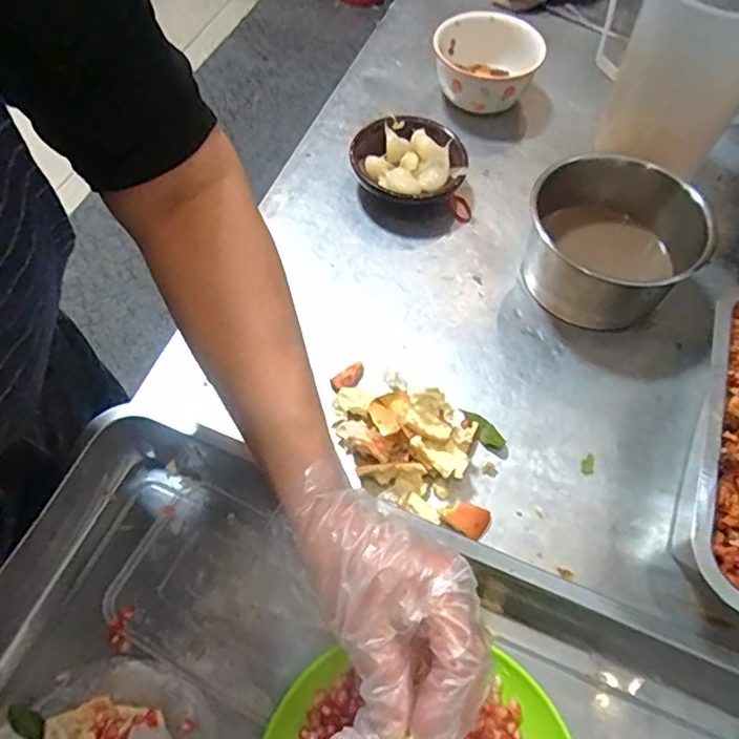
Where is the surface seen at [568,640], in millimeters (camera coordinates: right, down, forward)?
(137, 187, 416)

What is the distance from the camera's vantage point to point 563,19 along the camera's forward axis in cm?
83.6

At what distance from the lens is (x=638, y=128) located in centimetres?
67.3

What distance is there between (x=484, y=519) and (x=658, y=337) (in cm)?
25.4

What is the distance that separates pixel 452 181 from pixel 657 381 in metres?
0.281

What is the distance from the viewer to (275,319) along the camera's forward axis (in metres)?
0.342

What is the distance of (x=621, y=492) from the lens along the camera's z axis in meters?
0.486

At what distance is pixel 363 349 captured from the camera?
547 millimetres

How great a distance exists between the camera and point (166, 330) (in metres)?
1.580

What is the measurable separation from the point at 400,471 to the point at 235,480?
4.92 inches

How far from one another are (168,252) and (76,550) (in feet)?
0.800

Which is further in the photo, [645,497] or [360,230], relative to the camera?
[360,230]

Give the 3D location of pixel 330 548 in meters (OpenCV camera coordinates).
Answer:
(-0.020, 0.092, 0.312)

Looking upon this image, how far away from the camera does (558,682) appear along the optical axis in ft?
1.329

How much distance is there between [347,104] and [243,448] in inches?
18.96

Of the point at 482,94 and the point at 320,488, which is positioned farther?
the point at 482,94

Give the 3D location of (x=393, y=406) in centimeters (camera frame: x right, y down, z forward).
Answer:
(1.9, 3.1, 49.9)

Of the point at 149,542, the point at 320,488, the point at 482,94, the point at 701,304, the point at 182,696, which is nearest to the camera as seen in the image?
the point at 320,488

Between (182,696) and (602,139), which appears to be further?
(602,139)

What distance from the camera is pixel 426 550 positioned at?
314 mm

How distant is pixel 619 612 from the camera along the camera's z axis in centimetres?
38.8

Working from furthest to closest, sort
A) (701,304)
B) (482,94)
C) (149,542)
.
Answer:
(482,94), (701,304), (149,542)

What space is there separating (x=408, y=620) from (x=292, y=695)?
140 mm
